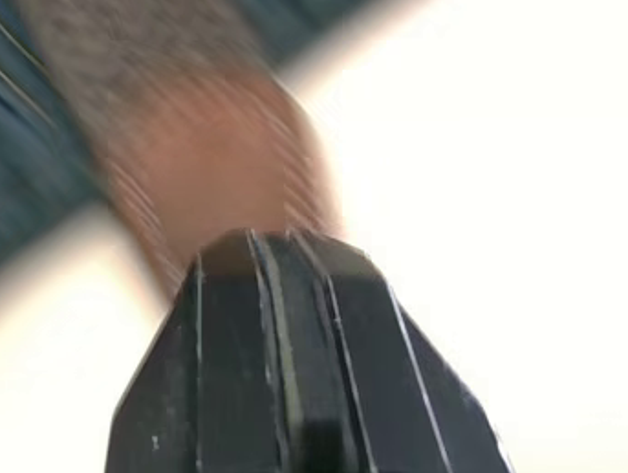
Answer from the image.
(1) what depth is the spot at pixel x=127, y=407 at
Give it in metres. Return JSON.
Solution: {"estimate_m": 0.060}
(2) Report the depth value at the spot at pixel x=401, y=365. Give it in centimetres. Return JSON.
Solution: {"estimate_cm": 6.6}
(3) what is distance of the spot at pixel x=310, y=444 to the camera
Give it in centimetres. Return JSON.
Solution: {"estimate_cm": 5.9}
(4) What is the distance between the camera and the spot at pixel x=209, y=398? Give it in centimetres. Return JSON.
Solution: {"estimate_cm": 6.0}
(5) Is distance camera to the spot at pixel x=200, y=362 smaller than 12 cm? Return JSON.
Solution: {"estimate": true}
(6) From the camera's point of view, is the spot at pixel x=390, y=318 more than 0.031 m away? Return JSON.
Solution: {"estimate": true}
